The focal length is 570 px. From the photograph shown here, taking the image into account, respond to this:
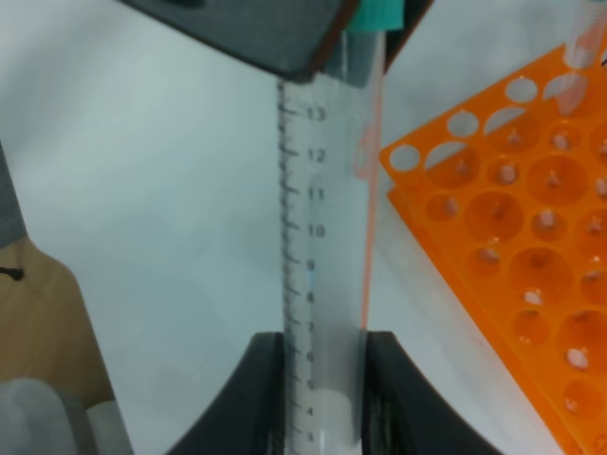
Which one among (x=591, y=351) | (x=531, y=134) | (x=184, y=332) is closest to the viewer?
(x=591, y=351)

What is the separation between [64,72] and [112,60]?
1.80 inches

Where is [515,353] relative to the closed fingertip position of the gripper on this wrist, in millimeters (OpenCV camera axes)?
(103, 31, 171)

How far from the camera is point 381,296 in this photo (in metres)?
0.35

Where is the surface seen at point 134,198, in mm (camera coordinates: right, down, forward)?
(-125, -24, 428)

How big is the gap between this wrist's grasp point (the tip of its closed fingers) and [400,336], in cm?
23.0

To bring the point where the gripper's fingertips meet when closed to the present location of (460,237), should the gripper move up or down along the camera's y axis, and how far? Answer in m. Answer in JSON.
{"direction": "up", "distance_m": 0.027}

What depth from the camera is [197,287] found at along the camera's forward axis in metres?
0.39

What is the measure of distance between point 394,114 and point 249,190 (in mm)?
114

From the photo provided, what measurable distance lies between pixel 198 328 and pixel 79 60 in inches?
10.93

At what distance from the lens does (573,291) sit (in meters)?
0.29

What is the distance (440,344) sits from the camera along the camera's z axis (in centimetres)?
33.2

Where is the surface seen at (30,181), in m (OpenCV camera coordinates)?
(-0.215, -0.040, 0.459)

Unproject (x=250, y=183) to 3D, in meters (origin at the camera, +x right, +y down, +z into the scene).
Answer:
(-0.036, -0.034, 0.408)

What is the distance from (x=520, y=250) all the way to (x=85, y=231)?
0.991ft

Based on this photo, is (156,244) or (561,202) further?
(156,244)

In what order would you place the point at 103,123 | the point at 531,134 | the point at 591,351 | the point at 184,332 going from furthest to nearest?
1. the point at 103,123
2. the point at 184,332
3. the point at 531,134
4. the point at 591,351

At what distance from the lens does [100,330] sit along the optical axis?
391 millimetres

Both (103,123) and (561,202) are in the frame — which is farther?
(103,123)

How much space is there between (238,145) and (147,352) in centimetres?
16.0

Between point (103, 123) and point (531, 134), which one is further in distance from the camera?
point (103, 123)

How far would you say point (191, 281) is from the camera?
38.9 cm

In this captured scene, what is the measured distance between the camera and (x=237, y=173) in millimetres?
414

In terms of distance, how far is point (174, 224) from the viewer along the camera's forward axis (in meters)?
0.41

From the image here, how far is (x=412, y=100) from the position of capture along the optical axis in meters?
0.40

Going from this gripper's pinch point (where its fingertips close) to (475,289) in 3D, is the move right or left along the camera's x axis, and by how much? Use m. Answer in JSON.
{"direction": "right", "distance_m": 0.087}

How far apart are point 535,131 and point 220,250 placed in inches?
8.29
